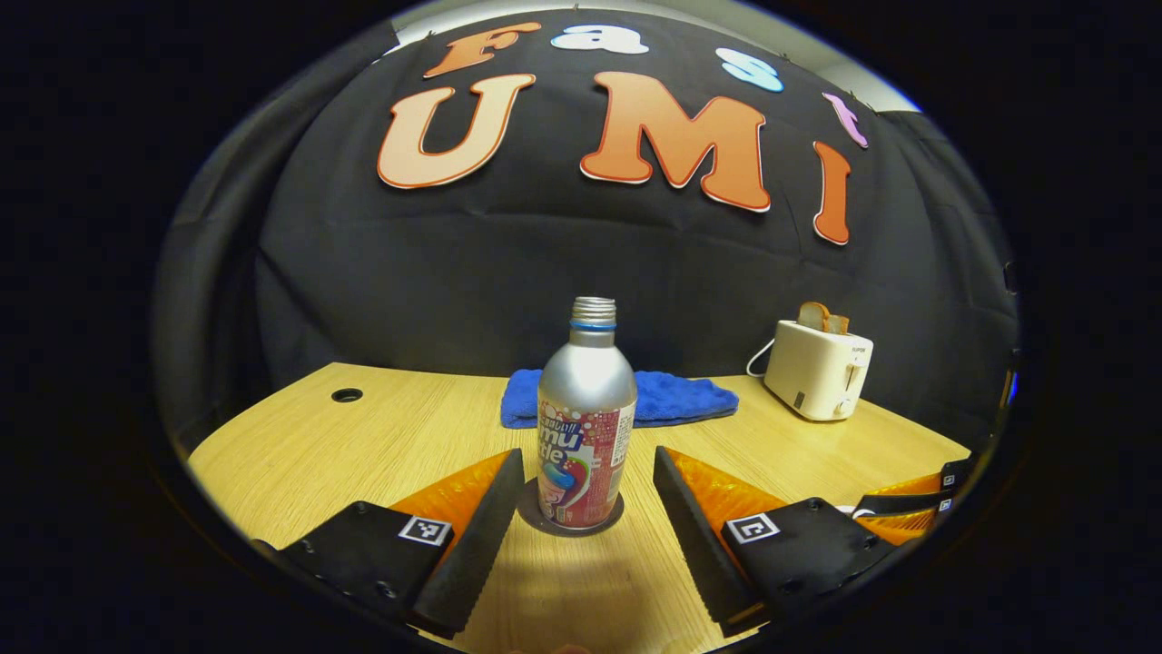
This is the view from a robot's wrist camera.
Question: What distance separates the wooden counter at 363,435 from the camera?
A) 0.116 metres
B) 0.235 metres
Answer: B

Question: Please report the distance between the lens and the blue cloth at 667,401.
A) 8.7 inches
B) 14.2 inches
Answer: B

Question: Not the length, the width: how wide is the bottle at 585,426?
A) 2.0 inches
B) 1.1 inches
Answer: A

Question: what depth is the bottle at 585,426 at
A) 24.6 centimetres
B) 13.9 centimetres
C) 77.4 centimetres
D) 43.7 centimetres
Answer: B

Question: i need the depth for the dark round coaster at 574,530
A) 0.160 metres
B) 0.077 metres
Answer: A

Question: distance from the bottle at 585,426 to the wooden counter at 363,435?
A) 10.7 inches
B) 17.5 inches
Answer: A

